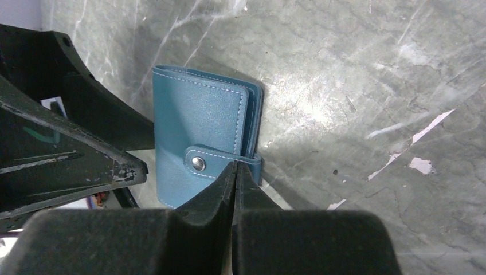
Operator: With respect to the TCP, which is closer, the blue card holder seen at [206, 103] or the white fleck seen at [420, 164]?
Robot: The blue card holder
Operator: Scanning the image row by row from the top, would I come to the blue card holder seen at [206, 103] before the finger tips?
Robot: Yes
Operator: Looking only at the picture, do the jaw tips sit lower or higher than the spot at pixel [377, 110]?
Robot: Lower
